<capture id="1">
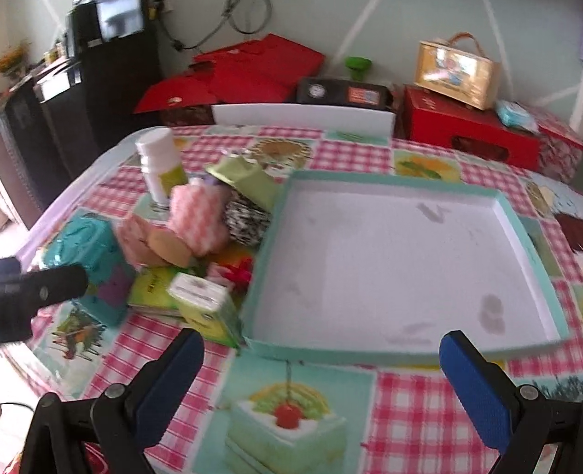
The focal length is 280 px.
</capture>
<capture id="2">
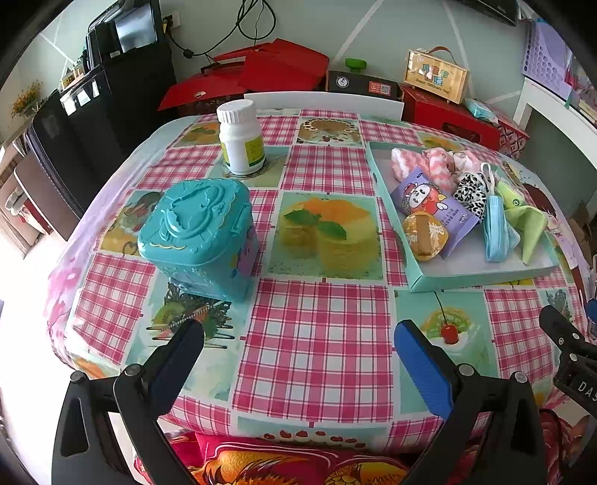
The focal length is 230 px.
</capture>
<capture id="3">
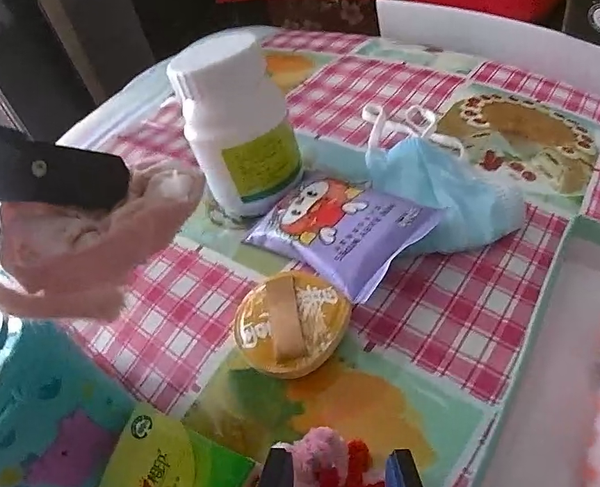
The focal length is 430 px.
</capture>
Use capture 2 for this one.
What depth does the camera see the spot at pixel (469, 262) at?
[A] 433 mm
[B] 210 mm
B
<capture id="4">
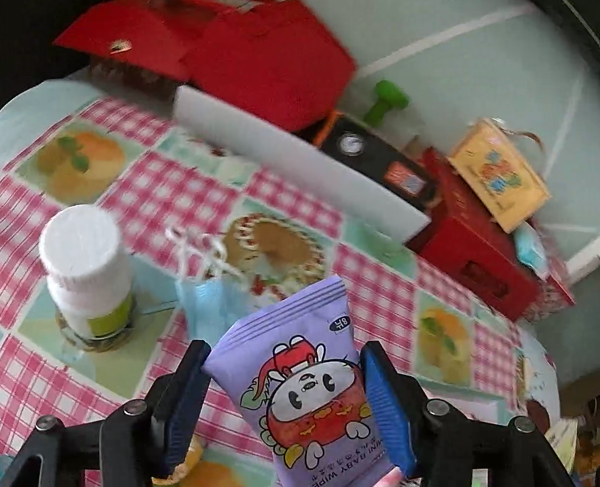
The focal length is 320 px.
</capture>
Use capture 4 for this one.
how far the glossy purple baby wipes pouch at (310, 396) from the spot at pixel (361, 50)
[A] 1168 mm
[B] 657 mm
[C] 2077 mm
B
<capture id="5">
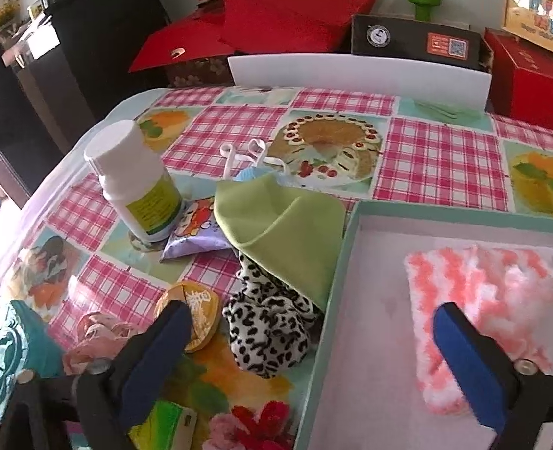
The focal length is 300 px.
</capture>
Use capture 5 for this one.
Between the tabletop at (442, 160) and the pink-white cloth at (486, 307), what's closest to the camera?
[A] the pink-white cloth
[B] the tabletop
A
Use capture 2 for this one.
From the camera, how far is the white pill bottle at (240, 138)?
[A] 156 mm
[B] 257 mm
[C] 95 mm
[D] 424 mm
B
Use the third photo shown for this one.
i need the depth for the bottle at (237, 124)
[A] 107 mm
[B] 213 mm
B
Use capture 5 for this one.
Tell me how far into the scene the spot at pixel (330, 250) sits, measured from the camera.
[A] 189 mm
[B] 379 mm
A
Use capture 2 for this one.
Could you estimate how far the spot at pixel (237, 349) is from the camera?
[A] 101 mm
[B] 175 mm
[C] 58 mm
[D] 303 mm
B
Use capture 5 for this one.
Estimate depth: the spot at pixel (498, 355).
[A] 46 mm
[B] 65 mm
B
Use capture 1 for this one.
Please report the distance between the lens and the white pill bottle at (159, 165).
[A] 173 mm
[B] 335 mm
B
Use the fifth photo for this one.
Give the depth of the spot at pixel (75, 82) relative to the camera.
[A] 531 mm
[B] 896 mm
A
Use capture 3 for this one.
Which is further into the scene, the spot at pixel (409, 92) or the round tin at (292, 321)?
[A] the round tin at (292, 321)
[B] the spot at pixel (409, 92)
B
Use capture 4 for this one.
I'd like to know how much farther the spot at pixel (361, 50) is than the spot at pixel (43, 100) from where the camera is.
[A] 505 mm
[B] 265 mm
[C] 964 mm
B
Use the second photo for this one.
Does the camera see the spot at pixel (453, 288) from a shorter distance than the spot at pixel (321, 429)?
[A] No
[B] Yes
A
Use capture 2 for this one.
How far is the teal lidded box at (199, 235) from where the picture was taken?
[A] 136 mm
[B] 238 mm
A
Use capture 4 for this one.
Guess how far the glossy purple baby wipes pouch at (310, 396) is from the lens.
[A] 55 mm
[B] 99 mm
B
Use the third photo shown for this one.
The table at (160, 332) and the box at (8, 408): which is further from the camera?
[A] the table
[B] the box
A
